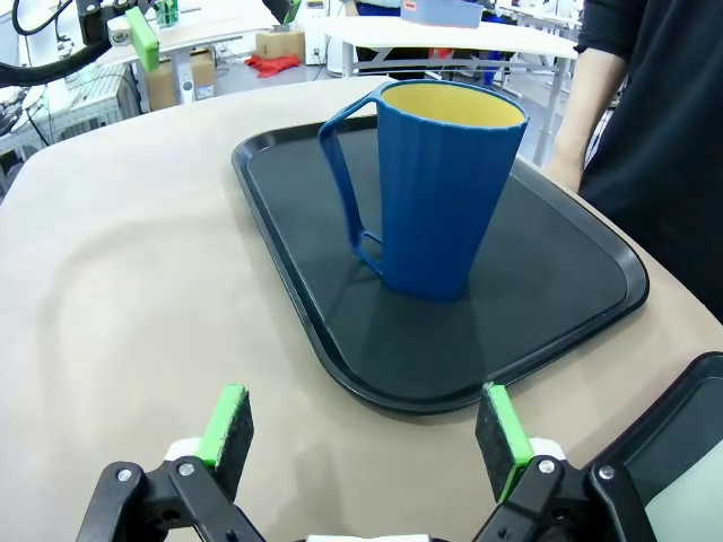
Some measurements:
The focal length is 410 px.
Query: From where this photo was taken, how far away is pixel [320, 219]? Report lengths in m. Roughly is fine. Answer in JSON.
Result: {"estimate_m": 0.31}
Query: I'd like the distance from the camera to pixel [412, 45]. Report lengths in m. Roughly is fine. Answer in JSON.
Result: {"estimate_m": 0.97}
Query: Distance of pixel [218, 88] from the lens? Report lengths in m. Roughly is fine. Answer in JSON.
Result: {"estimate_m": 3.31}
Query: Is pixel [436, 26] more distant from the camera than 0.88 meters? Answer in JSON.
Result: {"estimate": true}
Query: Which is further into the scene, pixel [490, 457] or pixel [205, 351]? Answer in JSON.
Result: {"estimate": "pixel [205, 351]"}
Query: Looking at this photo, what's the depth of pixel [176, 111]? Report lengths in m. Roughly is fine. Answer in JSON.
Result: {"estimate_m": 0.51}
